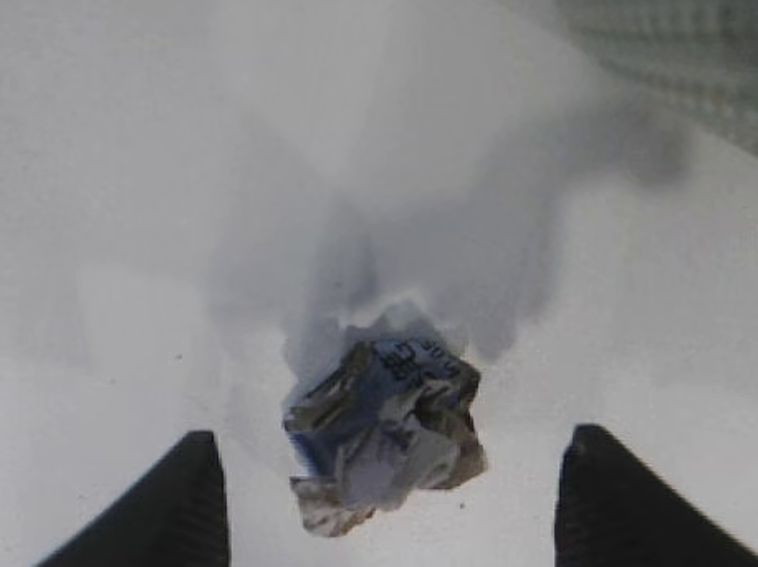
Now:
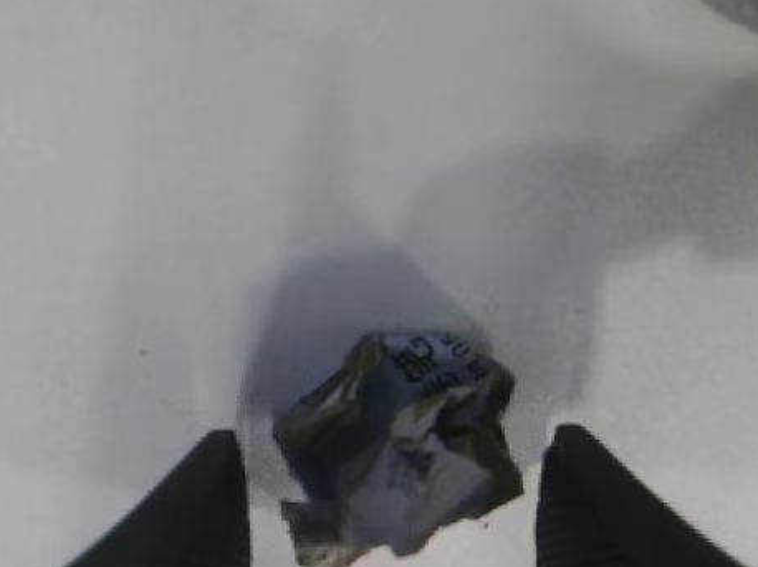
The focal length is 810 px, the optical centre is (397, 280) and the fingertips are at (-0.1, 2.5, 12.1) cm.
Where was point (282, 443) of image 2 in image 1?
[290, 430]
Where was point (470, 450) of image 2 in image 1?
[442, 429]
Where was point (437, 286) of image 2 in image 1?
[419, 304]
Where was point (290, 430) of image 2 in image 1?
[297, 419]
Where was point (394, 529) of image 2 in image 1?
[382, 494]
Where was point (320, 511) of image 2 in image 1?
[321, 484]
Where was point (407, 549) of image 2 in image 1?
[392, 505]
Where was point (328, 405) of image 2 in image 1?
[328, 397]
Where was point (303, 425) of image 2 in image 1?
[307, 414]
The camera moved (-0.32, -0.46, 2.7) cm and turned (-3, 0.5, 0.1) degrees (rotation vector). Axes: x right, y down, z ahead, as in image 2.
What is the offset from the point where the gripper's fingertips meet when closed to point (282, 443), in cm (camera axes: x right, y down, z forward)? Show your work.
Same point in image 1: (290, 430)
Lens distortion: small
Corrected for the turn = (290, 430) rotated by (3, -0.5, -0.1) degrees = (284, 387)
Parallax in y = 387 - 443 = -56 px
Pixels from centre = 387 - 280 = 107 px
Depth = (focal length * move down - pixels from centre * move ahead) / parallax = (810 * (-0.46) - 107 * 2.7) / (-56) = (-372.6 - 288.9) / (-56) = -661.5 / (-56) = 11.8 cm
Right of the camera = (x - centre x) * depth / focal length = (282 - 397) * 11.8 / 810 = -1.7 cm
Down from the camera = (y - centre y) * depth / focal length = (443 - 280) * 11.8 / 810 = 2.4 cm
From the fingertips = (right, down, depth) - fingertips = (-1.7, 2.4, 11.8) - (-0.1, 2.5, 12.1) = (-1.6, -0.1, -0.3) cm
Between the fingers? yes
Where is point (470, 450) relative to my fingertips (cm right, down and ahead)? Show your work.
Same point in image 1: (442, 429)
Lens distortion: small
Corrected for the turn = (442, 429) rotated by (3, -0.5, -0.1) degrees = (435, 385)
Parallax in y = 385 - 450 = -65 px
Pixels from centre = 385 - 280 = 105 px
Depth = (focal length * move down - pixels from centre * move ahead) / parallax = (810 * (-0.46) - 105 * 2.7) / (-65) = (-372.6 - 283.5) / (-65) = -656.1 / (-65) = 10.1 cm
Right of the camera = (x - centre x) * depth / focal length = (470 - 397) * 10.1 / 810 = 0.9 cm
Down from the camera = (y - centre y) * depth / focal length = (450 - 280) * 10.1 / 810 = 2.1 cm
From the fingertips = (right, down, depth) - fingertips = (0.9, 2.1, 10.1) - (-0.1, 2.5, 12.1) = (1.0, -0.4, -2.0) cm
Between the fingers? maybe
